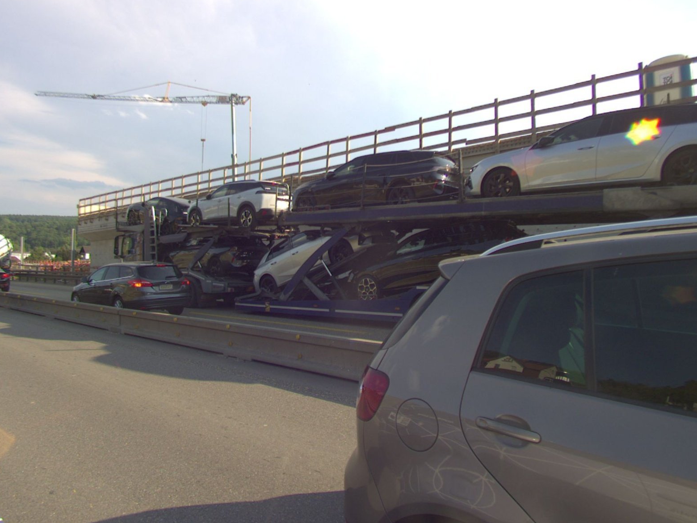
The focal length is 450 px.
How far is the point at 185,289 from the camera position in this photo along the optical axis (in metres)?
10.8

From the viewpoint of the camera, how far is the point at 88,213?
117 feet

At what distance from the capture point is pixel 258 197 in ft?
40.9

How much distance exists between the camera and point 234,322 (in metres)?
10.8

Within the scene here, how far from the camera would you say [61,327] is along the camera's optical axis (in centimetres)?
997

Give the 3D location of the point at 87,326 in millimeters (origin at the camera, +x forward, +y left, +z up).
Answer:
(10045, 6156, -1502)

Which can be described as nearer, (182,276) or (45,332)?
(45,332)

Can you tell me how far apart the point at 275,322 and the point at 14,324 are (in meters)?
6.46

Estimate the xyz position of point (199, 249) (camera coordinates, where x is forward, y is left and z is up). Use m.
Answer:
(14.10, 4.86, 0.39)

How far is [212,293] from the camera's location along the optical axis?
13073 mm

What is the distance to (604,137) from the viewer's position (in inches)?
300

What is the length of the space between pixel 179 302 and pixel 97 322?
185cm

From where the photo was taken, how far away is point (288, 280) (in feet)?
38.4

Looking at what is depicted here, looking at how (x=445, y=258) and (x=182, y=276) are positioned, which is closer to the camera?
(x=445, y=258)

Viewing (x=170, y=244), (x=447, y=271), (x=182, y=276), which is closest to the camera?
(x=447, y=271)

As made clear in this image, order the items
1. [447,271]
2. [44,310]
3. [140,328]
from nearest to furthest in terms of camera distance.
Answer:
[447,271] < [140,328] < [44,310]

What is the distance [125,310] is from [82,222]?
3160cm

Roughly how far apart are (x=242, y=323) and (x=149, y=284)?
94.4 inches

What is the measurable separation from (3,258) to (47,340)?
31.1m

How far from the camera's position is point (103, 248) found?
34715 millimetres

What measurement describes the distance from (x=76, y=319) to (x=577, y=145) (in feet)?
36.7

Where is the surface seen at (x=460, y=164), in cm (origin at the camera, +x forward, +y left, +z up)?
(934, -227, 193)

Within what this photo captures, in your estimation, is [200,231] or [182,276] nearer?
[182,276]
